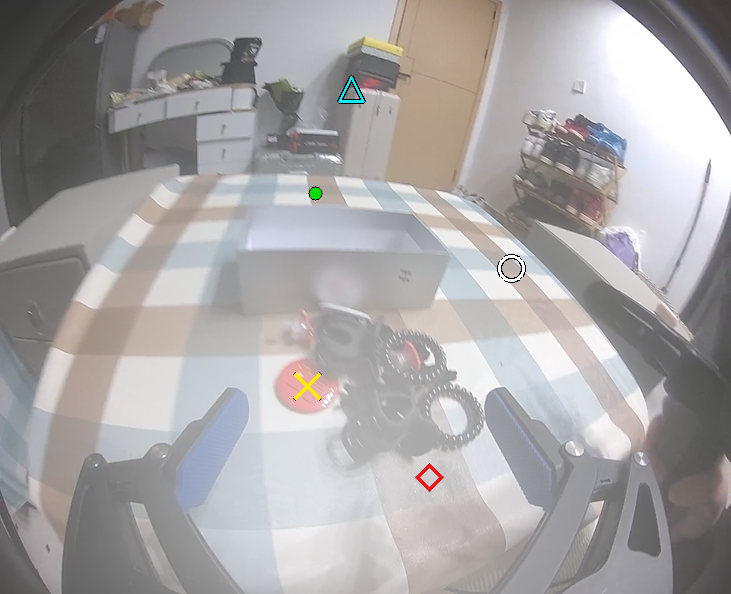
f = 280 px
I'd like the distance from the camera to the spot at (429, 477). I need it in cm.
roughly 15.2 cm
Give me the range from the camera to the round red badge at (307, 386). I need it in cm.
roughly 18.3 cm
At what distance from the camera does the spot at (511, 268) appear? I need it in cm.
roughly 40.2 cm
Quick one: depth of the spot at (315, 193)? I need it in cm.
roughly 49.3 cm
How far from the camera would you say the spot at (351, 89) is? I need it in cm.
roughly 129.0 cm
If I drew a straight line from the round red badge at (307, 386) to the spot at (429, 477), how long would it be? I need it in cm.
roughly 10.1 cm
